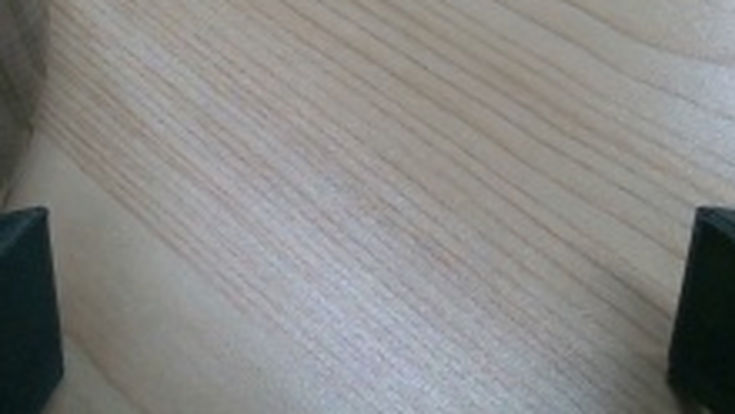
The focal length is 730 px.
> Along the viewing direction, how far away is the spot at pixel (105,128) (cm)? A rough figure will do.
approximately 11 centimetres
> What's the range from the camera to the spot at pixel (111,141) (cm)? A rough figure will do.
approximately 11 centimetres
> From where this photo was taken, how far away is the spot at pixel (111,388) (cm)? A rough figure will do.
approximately 10 centimetres
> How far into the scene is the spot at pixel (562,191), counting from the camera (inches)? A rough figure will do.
approximately 5 inches
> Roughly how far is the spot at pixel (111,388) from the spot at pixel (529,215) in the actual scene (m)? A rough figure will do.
approximately 0.07 metres
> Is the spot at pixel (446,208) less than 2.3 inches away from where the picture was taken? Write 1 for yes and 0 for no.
0
